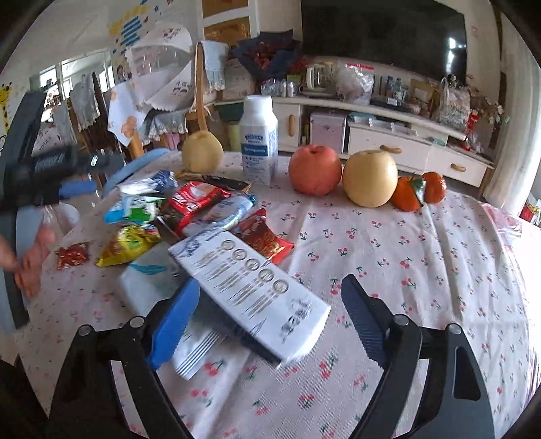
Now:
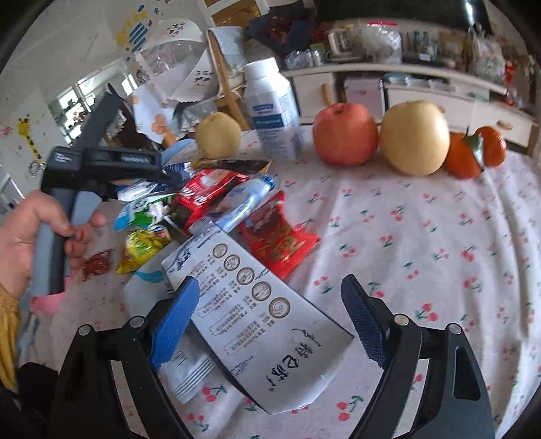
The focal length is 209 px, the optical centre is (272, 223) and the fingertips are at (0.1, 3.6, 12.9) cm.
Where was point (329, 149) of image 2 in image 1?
[302, 180]
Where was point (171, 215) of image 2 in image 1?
[164, 216]
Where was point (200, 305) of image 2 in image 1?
[214, 284]
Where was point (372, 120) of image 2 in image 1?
[338, 161]
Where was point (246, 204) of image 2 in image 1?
[236, 215]
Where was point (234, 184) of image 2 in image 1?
[220, 197]
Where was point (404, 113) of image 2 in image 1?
[364, 160]
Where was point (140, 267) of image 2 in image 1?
[134, 260]
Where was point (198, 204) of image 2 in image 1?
[190, 210]
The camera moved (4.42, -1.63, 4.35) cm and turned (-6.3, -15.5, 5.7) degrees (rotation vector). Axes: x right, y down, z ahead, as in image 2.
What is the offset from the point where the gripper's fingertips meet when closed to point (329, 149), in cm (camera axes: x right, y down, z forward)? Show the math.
In image 1: (302, 180)
Lens distortion: too large to triangulate
Depth by eye ≈ 20.6 cm
Right of the camera ≈ 6.1 cm
Down from the camera ≈ -7.9 cm
From the fingertips = (right, down, depth) - fingertips = (6.1, -7.9, 20.6) - (0.1, 3.6, 12.9) = (6.0, -11.5, 7.7) cm
Would closing now pinch that exact spot? no
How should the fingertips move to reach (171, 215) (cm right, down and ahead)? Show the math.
In image 1: (164, 216)
Lens distortion: noticeable, but triangulation still works here
Without the rotation = (164, 216) rotated by (6.3, 15.5, -5.7) degrees = (226, 202)
Disparity in x = 226 - 171 = 55 px
Pixels from centre = 226 - 272 = -46 px
Depth = (focal length × move right - pixels from centre × move ahead) / disparity = (209 × 4.42 - (-46) × 4.35) / 55 = (923.78 - (-200.1)) / 55 = 1123.88 / 55 = 20.4 cm
Right of the camera ≈ -10.7 cm
Down from the camera ≈ -0.8 cm
From the fingertips = (right, down, depth) - fingertips = (-10.7, -0.8, 20.4) - (0.1, 3.6, 12.9) = (-10.8, -4.4, 7.5) cm
Would closing now pinch that exact spot? no
